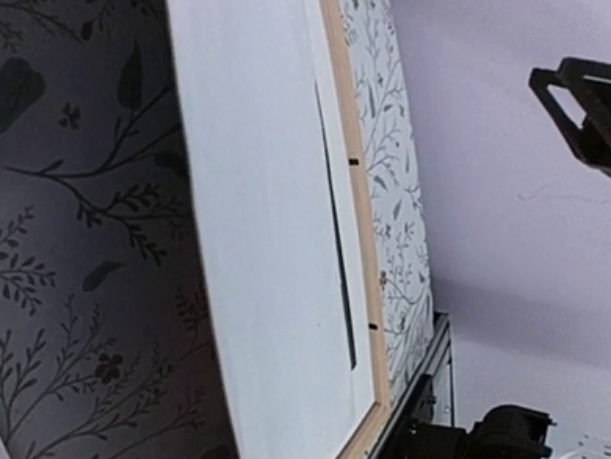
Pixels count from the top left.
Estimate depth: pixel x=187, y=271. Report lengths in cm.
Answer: Roughly 24.8 centimetres
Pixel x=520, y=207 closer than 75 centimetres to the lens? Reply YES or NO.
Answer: YES
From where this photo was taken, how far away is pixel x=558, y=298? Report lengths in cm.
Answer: Roughly 60.5 centimetres
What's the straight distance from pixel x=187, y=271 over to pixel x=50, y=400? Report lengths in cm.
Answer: Roughly 9.2 centimetres
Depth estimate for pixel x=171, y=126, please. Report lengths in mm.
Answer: Roughly 238 millimetres
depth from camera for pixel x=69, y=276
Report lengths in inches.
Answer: Roughly 7.4 inches
